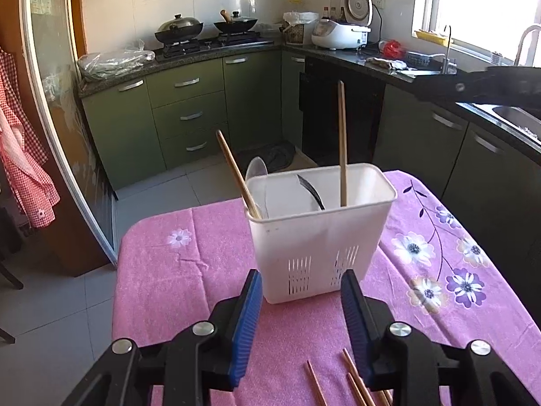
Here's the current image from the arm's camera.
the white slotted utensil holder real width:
131 millimetres
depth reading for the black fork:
285 millimetres
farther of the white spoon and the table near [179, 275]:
the table
